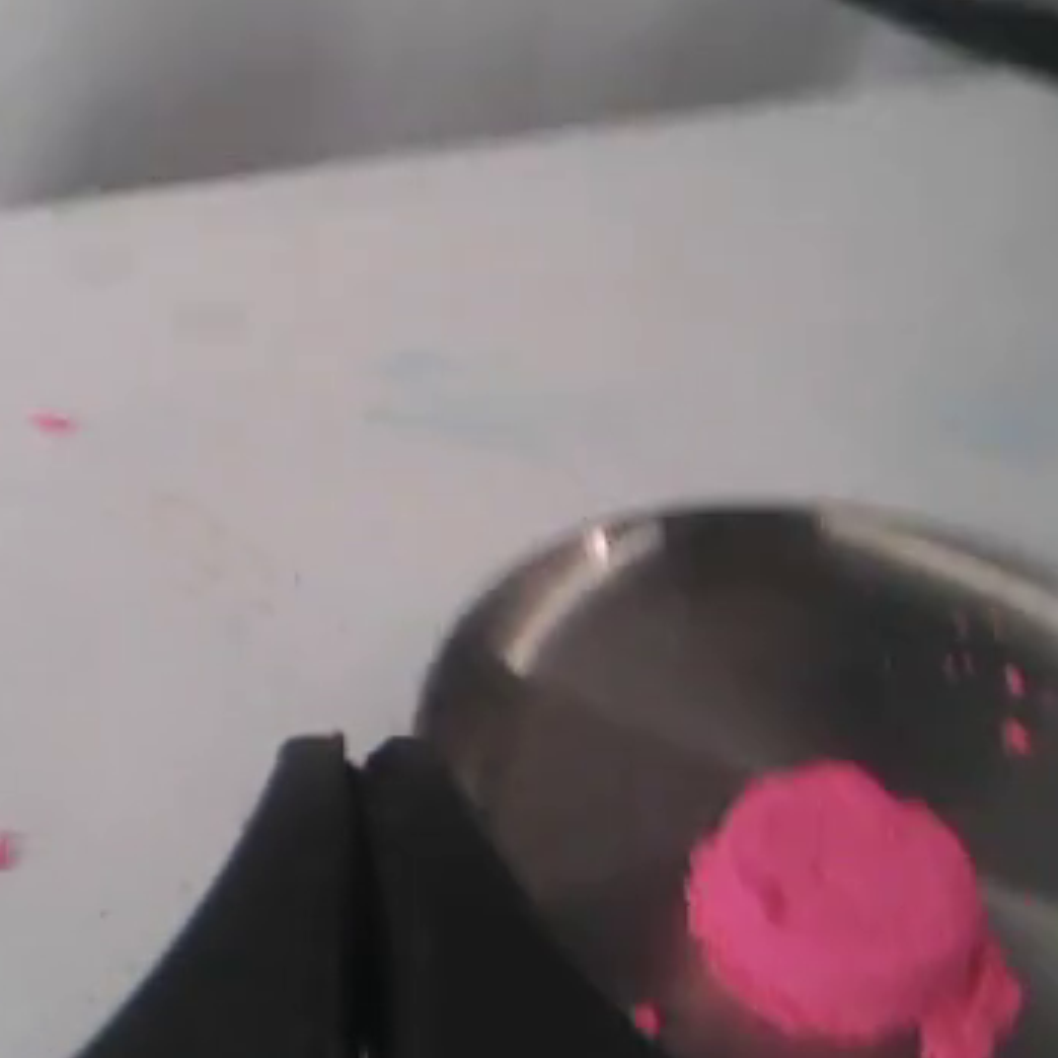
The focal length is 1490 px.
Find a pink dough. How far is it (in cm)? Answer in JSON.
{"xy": [834, 895], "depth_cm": 36.0}
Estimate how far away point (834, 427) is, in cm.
56.5
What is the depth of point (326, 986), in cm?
8.1
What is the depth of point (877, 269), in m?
0.666
